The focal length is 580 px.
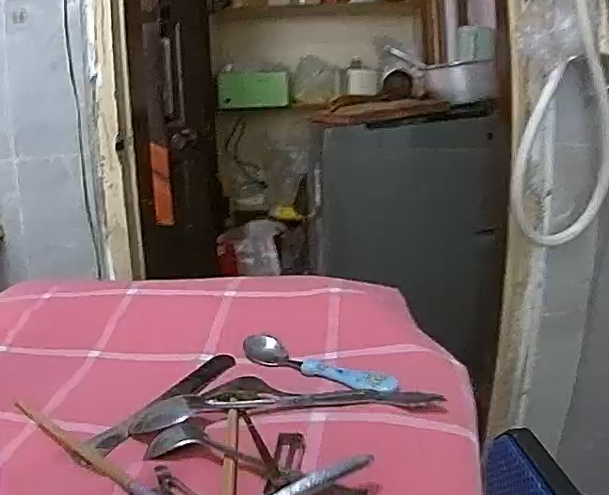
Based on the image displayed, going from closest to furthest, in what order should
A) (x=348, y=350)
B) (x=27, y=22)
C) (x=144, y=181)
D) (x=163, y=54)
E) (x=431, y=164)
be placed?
(x=348, y=350) → (x=27, y=22) → (x=144, y=181) → (x=431, y=164) → (x=163, y=54)

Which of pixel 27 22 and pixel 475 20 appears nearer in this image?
pixel 27 22

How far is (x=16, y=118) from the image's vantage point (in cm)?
91.6

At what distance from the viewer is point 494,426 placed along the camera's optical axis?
107.1 centimetres

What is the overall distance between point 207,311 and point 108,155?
522 millimetres

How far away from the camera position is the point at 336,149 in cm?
128.4

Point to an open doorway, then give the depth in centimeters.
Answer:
[308,58], 219.2 centimeters

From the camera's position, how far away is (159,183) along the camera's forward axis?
1753 millimetres

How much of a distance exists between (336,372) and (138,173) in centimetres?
72.4

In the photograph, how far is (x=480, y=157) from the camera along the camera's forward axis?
1.306m

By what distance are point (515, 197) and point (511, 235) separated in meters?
0.210

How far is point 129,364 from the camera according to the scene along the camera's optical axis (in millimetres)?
464

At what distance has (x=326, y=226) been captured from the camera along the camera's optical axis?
1.353 metres

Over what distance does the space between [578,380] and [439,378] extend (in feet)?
2.342

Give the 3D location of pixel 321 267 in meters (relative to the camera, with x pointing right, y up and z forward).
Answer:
(0.042, -0.049, 1.419)

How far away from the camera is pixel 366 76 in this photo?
209.3 cm

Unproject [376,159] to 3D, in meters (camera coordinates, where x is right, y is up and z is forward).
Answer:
(0.163, 0.198, 1.294)

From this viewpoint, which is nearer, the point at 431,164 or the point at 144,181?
the point at 144,181
